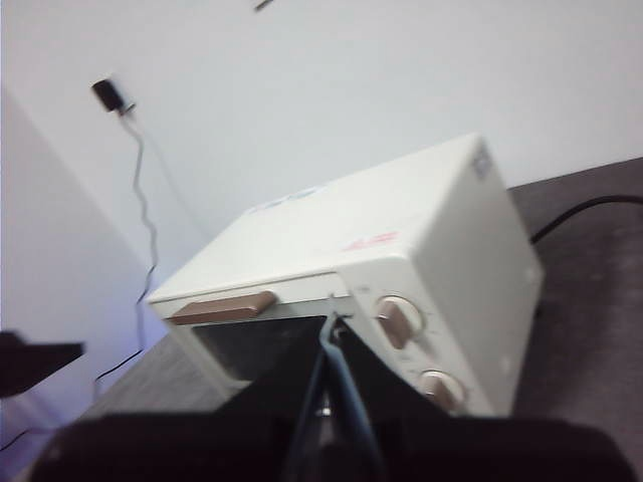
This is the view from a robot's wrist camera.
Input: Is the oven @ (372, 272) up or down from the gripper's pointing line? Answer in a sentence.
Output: You'd move down.
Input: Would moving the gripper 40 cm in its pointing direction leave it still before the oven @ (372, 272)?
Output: no
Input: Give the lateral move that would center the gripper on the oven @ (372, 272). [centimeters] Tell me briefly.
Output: About 3.1 cm right, I think.
